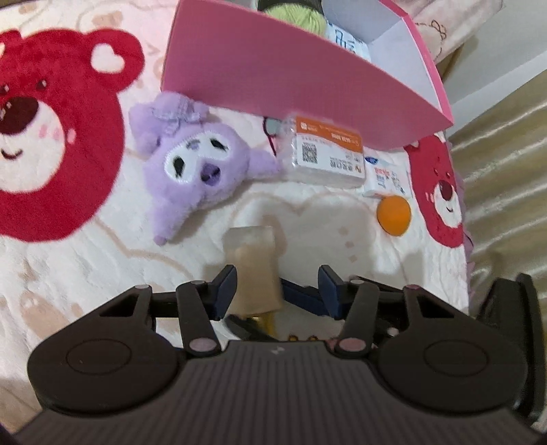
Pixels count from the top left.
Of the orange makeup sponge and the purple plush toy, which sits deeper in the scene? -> The orange makeup sponge.
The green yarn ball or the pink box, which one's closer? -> The pink box.
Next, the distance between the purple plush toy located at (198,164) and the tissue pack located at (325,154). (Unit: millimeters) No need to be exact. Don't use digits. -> One hundred twelve millimetres.
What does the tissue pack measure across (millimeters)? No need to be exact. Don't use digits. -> Fifty-seven millimetres.
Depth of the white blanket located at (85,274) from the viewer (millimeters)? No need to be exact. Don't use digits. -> One hundred thirty-two millimetres.
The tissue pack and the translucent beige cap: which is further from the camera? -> The tissue pack.
